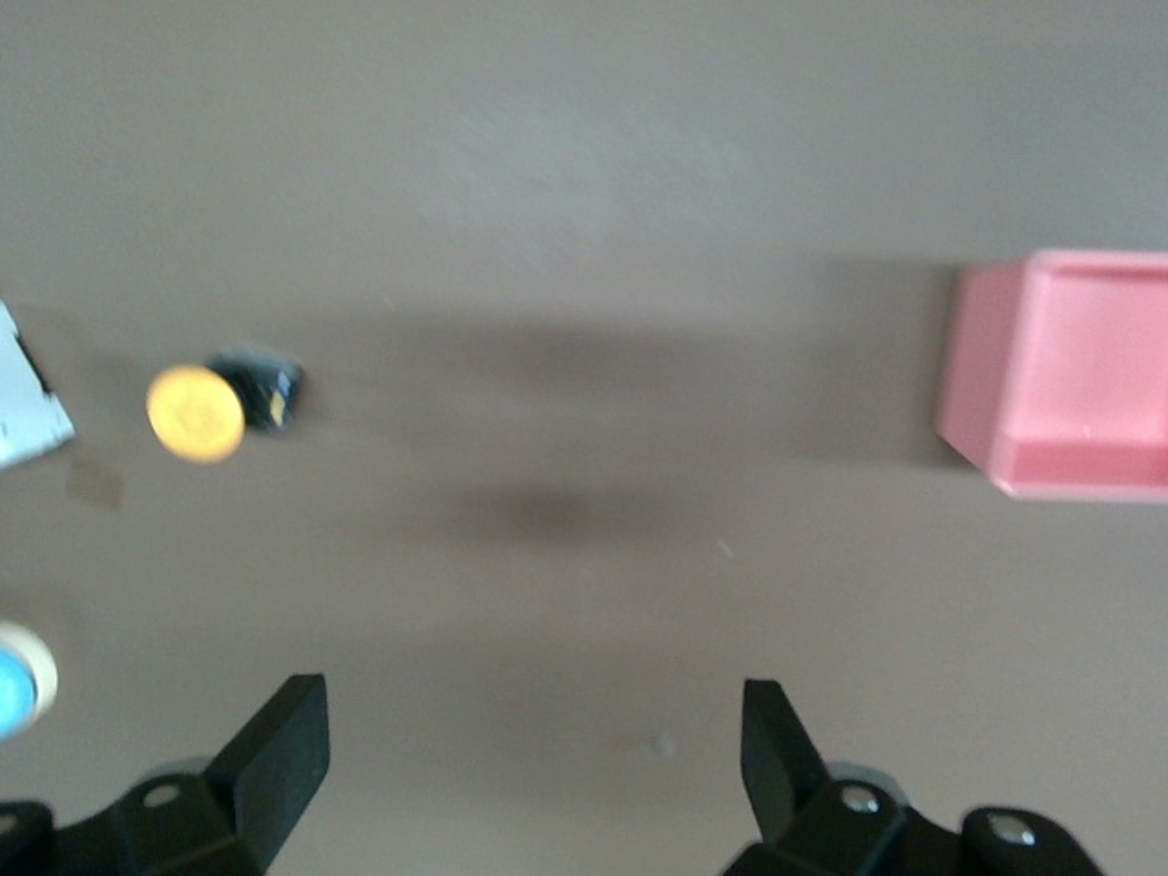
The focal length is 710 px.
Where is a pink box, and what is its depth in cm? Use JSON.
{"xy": [1068, 373], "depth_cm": 38.5}
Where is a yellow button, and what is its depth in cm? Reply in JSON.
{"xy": [196, 413], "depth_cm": 30.1}
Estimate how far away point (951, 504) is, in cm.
40.4
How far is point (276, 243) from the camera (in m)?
0.359
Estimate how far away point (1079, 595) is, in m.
0.421
